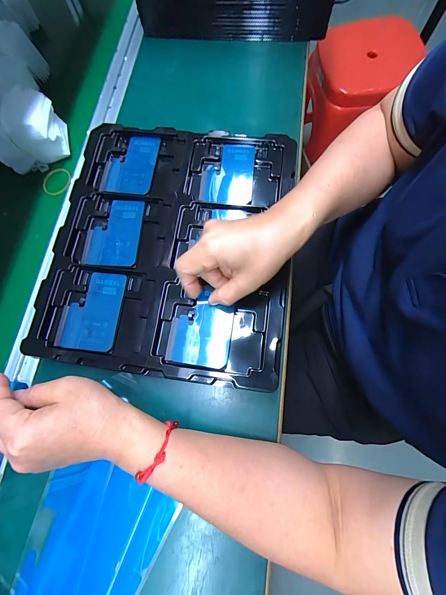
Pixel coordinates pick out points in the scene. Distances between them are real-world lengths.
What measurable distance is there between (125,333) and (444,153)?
332mm

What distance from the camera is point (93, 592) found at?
0.885 feet

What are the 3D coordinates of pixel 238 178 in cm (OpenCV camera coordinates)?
(2.1, -15.9, 36.6)

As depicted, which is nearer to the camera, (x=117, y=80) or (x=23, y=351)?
(x=23, y=351)

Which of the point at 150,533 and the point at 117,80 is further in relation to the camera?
the point at 117,80

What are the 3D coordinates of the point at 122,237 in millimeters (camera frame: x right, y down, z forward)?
(-124, -75, 338)

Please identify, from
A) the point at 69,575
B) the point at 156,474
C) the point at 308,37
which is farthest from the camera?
the point at 308,37

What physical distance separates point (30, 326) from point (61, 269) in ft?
0.235

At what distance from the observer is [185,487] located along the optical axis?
0.228 m

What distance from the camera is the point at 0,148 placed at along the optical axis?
0.389 meters

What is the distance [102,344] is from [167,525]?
0.201 metres

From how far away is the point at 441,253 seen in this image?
21.0 centimetres

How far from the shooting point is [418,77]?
0.247m

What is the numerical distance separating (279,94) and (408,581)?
0.609 meters

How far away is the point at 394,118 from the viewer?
0.279 meters

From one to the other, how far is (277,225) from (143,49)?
0.485 meters

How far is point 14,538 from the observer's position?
0.951 ft

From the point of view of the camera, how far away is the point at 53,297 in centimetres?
31.8

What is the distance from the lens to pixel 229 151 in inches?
14.34

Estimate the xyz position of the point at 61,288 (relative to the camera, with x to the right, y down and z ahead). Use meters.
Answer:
(-0.189, -0.010, 0.321)

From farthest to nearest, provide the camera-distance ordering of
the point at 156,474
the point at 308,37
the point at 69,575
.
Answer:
the point at 308,37
the point at 69,575
the point at 156,474

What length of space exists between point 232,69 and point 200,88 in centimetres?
6.6

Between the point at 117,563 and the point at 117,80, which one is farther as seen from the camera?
the point at 117,80
